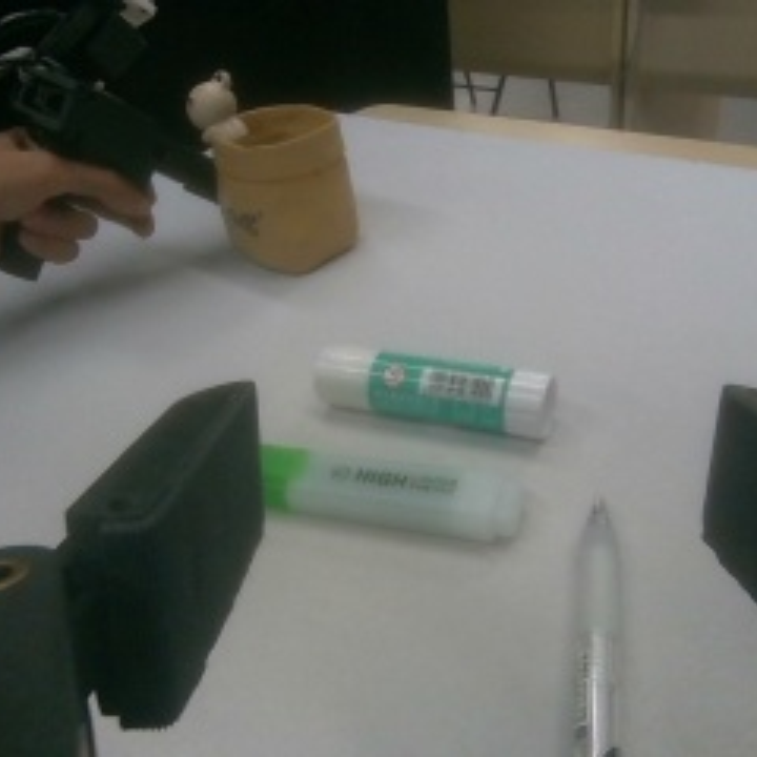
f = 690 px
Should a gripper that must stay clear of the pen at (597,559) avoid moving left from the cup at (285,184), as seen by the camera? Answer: no
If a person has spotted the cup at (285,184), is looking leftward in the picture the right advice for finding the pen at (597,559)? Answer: no
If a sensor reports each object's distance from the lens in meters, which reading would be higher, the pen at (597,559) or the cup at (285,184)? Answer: the cup
